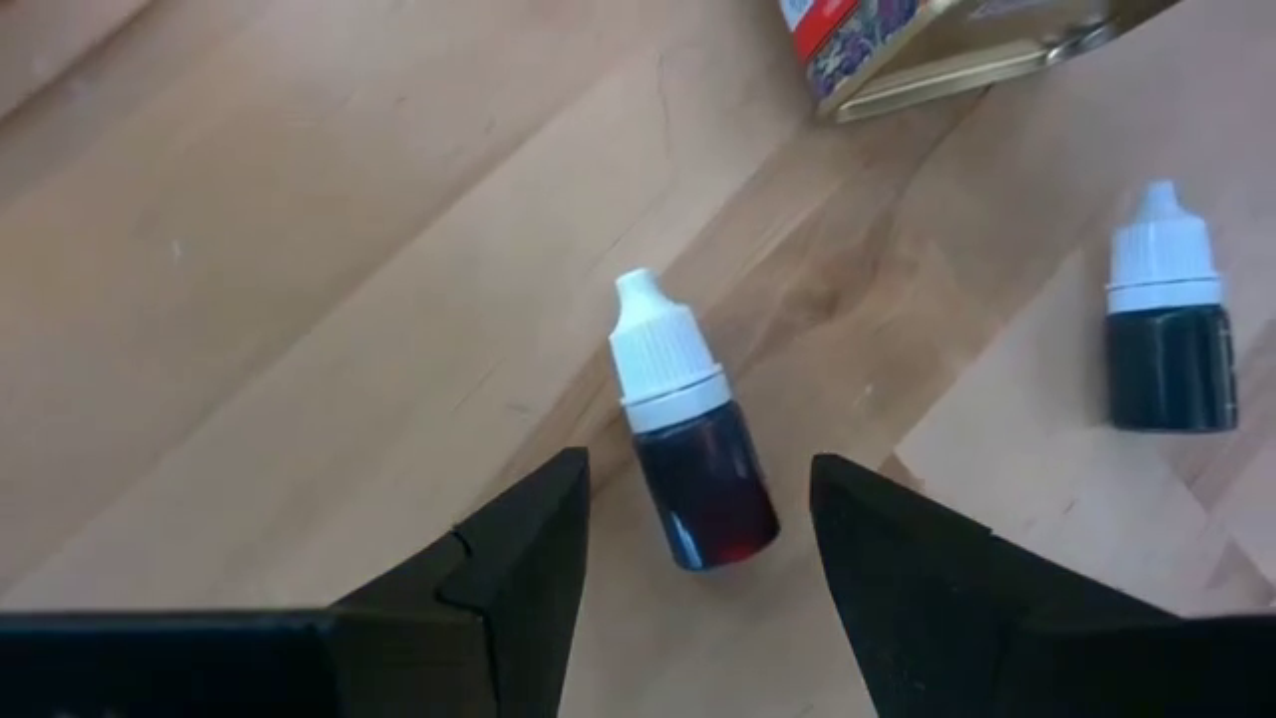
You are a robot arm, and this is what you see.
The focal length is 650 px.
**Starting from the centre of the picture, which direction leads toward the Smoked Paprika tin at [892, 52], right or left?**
Right

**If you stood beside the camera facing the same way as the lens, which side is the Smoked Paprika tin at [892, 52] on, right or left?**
Right

